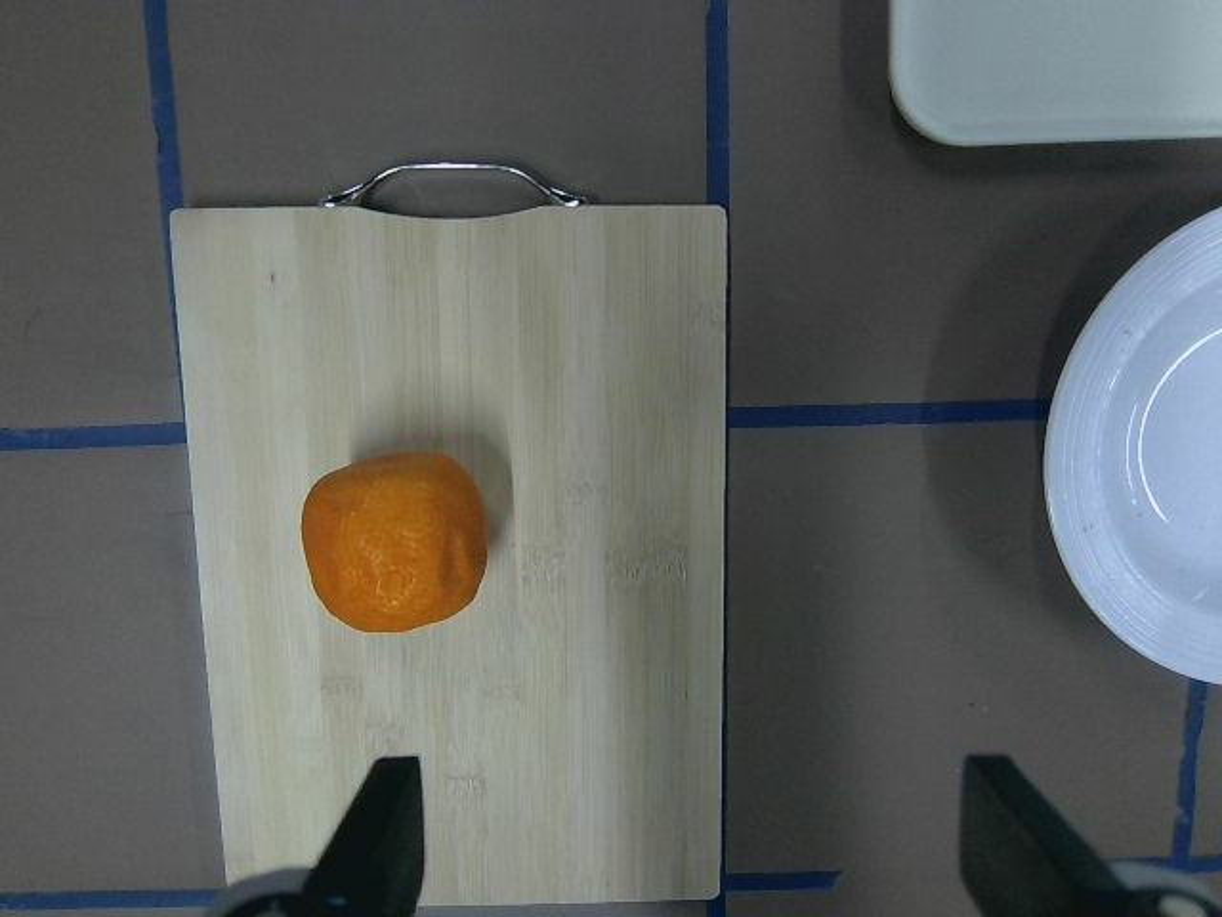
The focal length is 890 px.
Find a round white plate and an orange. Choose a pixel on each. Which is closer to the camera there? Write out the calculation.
Round white plate: at (1135, 425), depth ~ 40.3 cm
Orange: at (392, 524), depth ~ 34.4 cm
Compare the depths: 34.4 < 40.3
Closer to the camera: orange
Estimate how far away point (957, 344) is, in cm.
41.1
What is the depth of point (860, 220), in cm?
40.1
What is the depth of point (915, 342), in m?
0.410
